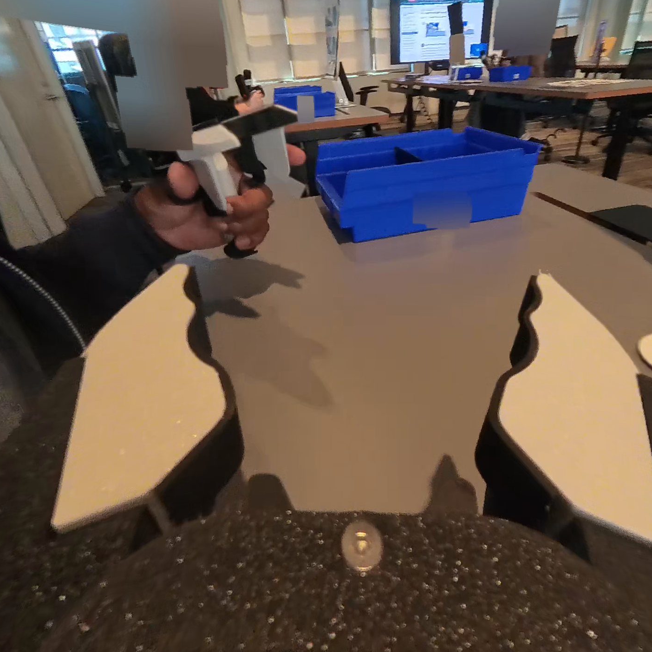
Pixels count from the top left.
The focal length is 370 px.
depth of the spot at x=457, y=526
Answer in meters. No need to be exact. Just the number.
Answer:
0.05
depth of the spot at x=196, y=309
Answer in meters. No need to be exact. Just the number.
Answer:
0.10
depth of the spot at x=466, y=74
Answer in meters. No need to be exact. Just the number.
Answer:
3.02
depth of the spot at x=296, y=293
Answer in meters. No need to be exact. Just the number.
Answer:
0.42
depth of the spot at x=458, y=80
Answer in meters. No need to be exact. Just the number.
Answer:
3.07
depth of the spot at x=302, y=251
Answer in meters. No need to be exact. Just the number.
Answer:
0.51
